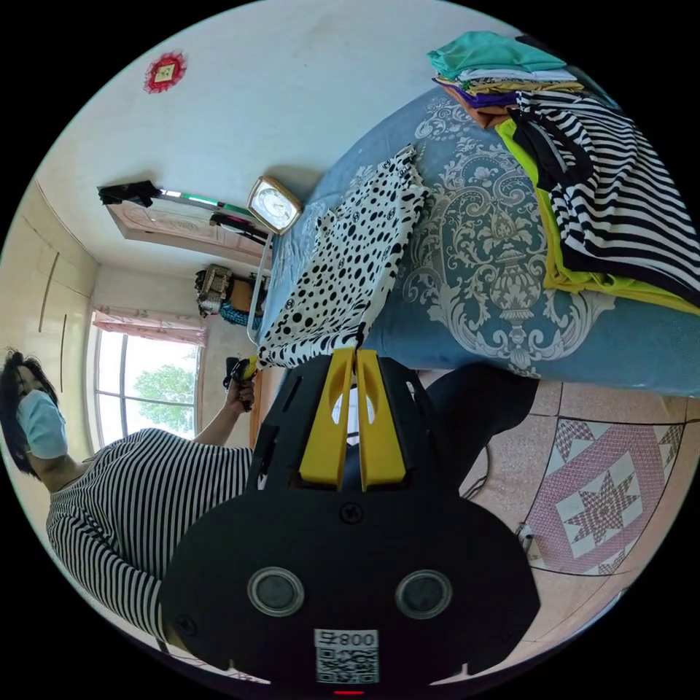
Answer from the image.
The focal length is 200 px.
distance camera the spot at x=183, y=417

Around 3.680m.

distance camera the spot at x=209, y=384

Around 3.881m.

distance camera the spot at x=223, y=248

Around 2.612m.

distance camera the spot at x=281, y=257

Around 1.683m.

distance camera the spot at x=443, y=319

Around 0.405m.

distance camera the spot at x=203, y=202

Around 1.389m.

